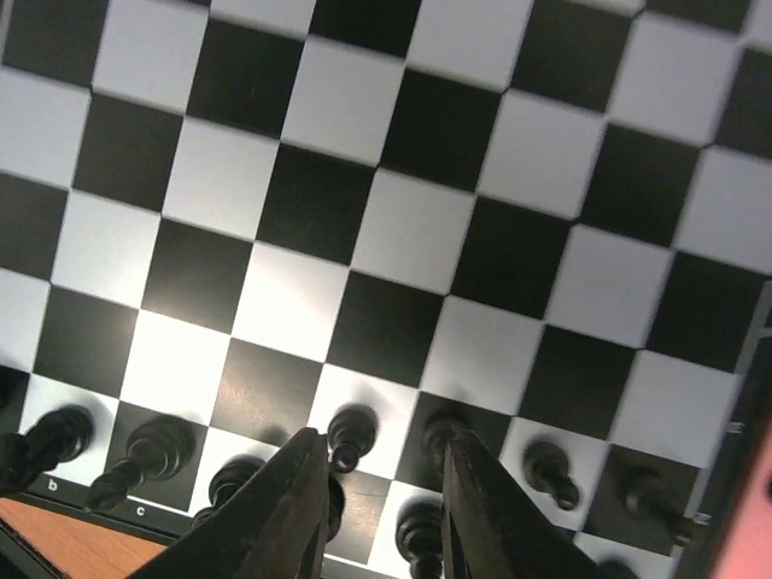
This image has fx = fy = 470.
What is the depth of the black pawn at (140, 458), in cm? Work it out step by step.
Physical size ≈ 3.4 cm
Edges: (90, 485), (192, 432)
Size in the image = √((192 - 90)² + (485 - 432)²) = 115 px
Distance from the camera = focal length · physical size / size in the image = 470 · 3.4 / 115 = 13.9 cm
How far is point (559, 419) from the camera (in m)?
0.150
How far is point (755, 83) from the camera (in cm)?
14.0
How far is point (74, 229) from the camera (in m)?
0.153
